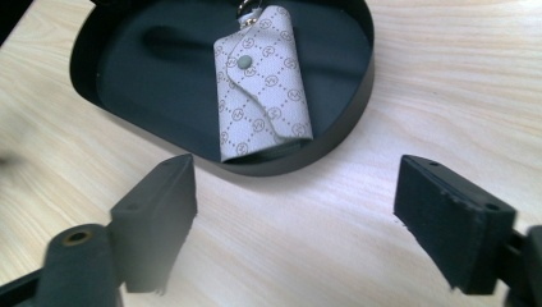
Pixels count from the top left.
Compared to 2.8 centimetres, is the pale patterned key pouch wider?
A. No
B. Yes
B.
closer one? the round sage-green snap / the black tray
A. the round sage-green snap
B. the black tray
A.
